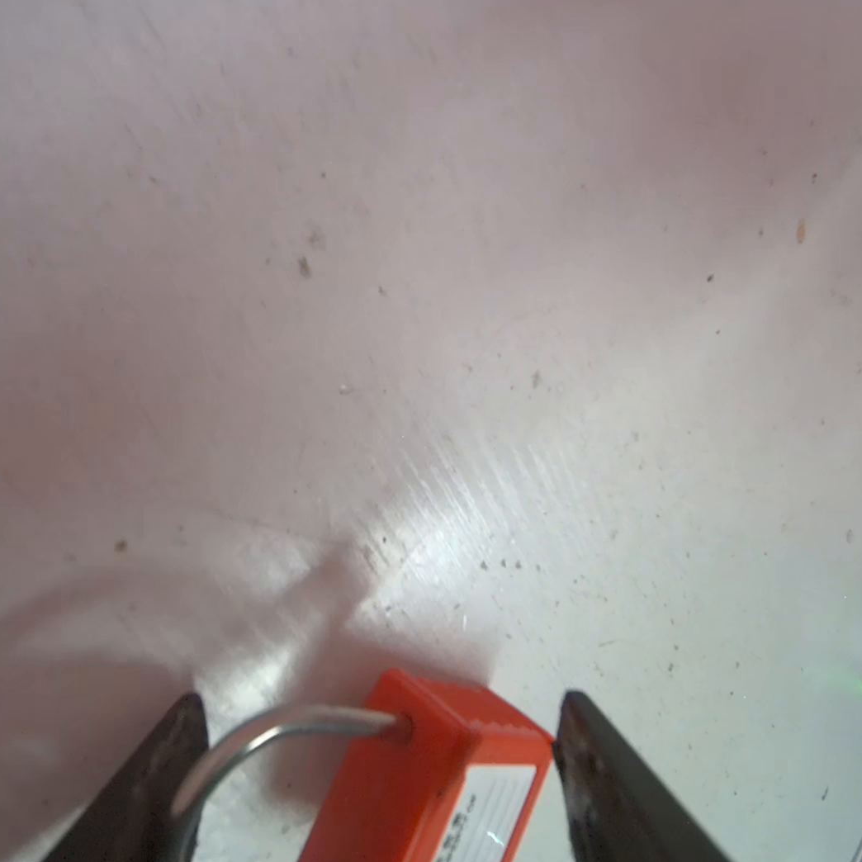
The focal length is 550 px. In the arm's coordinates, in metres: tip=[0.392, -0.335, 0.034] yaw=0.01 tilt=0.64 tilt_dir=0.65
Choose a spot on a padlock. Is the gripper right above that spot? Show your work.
Padlock: pixel (424, 812)
Going straight down, the gripper lands at: (323, 672)
Gap right in the picture ≈ 0.007 m
Gap up in the picture ≈ -0.013 m
Picture right, in the arm's axes = (cos(yaw), sin(yaw)) = (cos(0.01), sin(0.01)) = (1.000, 0.010)
Picture up, in the arm's axes = (-sin(yaw), cos(yaw)) = (-0.010, 1.000)
Move = gap right * picture right + gap up * picture up = 0.007 * (1.000, 0.010) + (-0.013) * (-0.010, 1.000) = (0.007, -0.013) m
Target = tip + move = (0.392, -0.335) + (0.007, -0.013) = (0.399, -0.348) m
Distance to move = sqrt(0.007^2 + (-0.013)^2) = 0.015 m
Lined up (within 0.02 m)? 0.015 < 0.02, so yes
